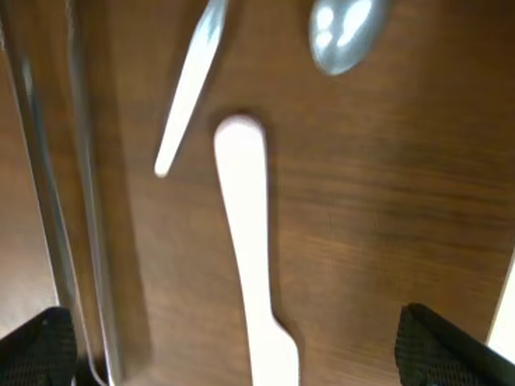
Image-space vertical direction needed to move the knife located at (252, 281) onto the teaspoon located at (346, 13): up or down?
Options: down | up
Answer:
up
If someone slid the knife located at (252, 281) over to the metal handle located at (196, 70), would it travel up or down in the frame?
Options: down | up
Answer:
up
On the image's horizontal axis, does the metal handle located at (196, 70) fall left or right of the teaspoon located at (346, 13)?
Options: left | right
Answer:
left
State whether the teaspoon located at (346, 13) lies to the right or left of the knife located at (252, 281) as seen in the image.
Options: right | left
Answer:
right
